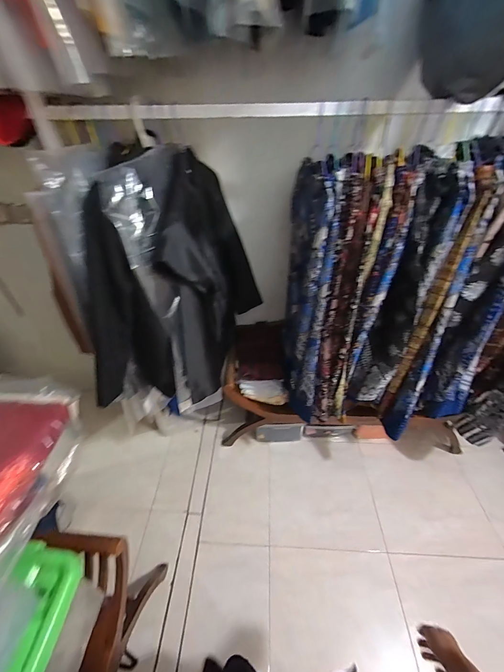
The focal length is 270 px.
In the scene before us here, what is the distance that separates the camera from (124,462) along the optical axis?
140.1 centimetres

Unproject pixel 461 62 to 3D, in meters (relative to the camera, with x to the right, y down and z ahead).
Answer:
(0.427, -0.558, 0.561)

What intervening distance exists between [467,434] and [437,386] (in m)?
0.330

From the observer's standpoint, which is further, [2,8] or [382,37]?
[382,37]

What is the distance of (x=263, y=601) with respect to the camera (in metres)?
1.026

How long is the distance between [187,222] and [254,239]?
1.527 ft

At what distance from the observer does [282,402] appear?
1.273 metres

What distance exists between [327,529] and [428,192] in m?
1.351

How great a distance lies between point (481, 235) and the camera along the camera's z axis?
67.8cm

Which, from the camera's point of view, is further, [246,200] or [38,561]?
[246,200]

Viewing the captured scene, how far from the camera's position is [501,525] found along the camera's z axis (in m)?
1.196

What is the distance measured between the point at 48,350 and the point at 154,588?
4.233 ft

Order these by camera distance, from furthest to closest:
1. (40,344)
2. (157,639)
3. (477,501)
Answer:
1. (40,344)
2. (477,501)
3. (157,639)

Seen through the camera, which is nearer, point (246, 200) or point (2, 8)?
point (2, 8)

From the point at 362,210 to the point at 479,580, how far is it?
4.642 ft

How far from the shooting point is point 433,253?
0.722 meters

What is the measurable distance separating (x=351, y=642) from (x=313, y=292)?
1.178 m

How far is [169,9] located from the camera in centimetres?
47.6

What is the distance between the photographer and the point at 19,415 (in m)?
0.537

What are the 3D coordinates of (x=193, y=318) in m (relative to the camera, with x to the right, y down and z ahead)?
(-0.171, -0.051, 0.811)

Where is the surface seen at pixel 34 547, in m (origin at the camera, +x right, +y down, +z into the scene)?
(-0.490, 0.477, 0.620)

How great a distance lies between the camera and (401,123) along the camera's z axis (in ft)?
2.347

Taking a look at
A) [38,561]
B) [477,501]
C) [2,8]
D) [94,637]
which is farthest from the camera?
[477,501]
